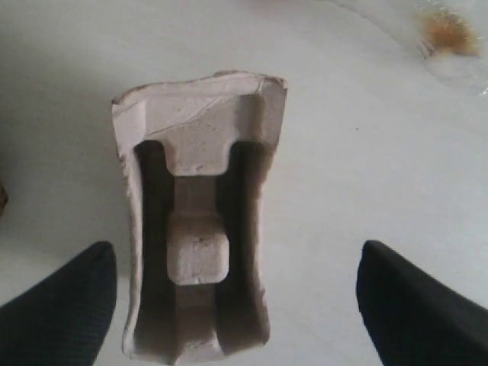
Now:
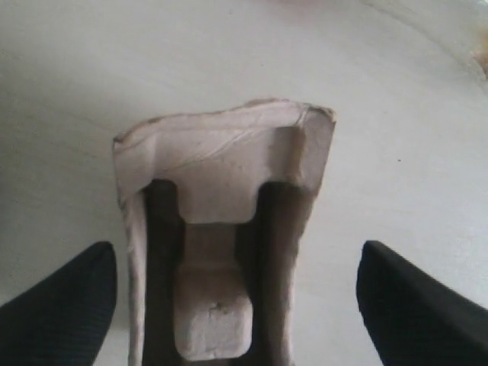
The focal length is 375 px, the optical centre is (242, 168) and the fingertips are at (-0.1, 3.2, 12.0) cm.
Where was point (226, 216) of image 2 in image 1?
[205, 169]
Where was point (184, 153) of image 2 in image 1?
[168, 117]
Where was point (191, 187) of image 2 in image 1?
[175, 146]
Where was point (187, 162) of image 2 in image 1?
[171, 124]
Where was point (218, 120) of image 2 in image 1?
[192, 88]
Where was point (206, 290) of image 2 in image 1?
[191, 228]
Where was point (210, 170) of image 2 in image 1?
[190, 131]
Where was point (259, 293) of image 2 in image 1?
[238, 237]
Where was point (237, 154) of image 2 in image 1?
[211, 118]
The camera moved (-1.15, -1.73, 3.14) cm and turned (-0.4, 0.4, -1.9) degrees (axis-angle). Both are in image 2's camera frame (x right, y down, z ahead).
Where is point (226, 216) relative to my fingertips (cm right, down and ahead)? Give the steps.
Same point in image 1: (205, 169)
Lens distortion: small
With the camera's turn undone = (205, 169) rotated by (0.4, -0.4, 1.9) degrees = (202, 165)
Disparity in y = 165 - 216 = -51 px
Pixels from centre = 165 - 168 = -3 px
Depth = (focal length · move down - pixels from centre · move ahead) / disparity = (375 · (-1.73) - (-3) · 3.14) / (-51) = (-648.75 - (-9.42)) / (-51) = -639.33 / (-51) = 12.5 cm
Right of the camera = (x - centre x) · depth / focal length = (226 - 242) · 12.5 / 375 = -0.5 cm
Down from the camera = (y - centre y) · depth / focal length = (216 - 168) · 12.5 / 375 = 1.6 cm
From the fingertips = (right, down, depth) - fingertips = (-0.5, 1.6, 12.5) - (-0.1, 3.2, 12.0) = (-0.4, -1.6, 0.5) cm
Would closing now pinch that exact spot? maybe
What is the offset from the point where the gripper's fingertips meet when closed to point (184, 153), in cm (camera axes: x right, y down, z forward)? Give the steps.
Same point in image 1: (168, 117)
Lens distortion: small
With the camera's turn undone = (168, 117) rotated by (0.4, -0.4, 1.9) degrees = (167, 112)
Disparity in y = 112 - 153 = -41 px
Pixels from centre = 112 - 168 = -56 px
Depth = (focal length · move down - pixels from centre · move ahead) / disparity = (375 · (-1.73) - (-56) · 3.14) / (-41) = (-648.75 - (-175.84)) / (-41) = -472.91 / (-41) = 11.5 cm
Right of the camera = (x - centre x) · depth / focal length = (184 - 242) · 11.5 / 375 = -1.8 cm
Down from the camera = (y - centre y) · depth / focal length = (153 - 168) · 11.5 / 375 = -0.5 cm
From the fingertips = (right, down, depth) - fingertips = (-1.8, -0.5, 11.5) - (-0.1, 3.2, 12.0) = (-1.7, -3.7, -0.5) cm
Would closing now pinch that exact spot? no
